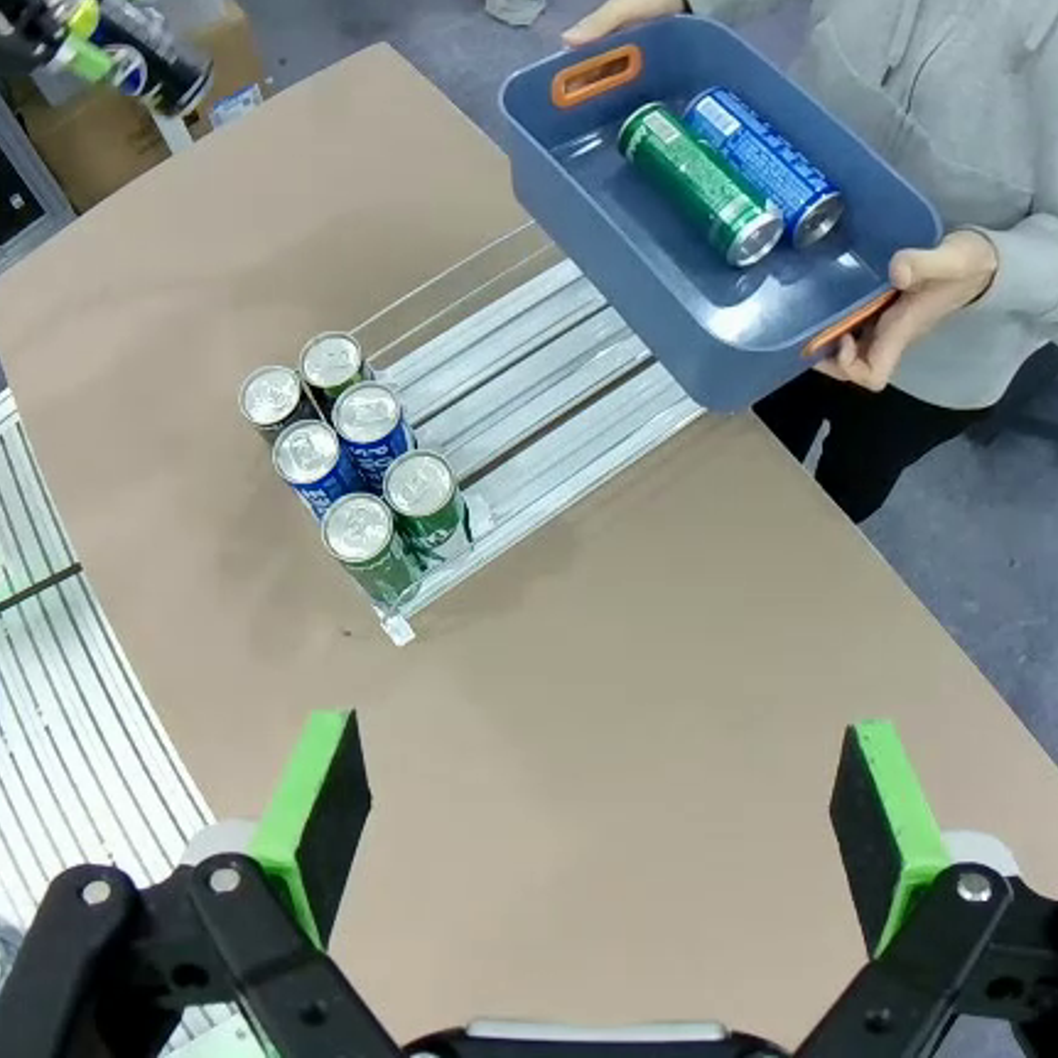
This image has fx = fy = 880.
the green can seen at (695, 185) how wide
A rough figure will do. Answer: The green can seen at (695, 185): about 0.04 m.
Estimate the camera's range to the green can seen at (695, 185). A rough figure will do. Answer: Estimated at 0.60 m.
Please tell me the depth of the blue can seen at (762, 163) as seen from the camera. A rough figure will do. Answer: Maybe 0.59 m.
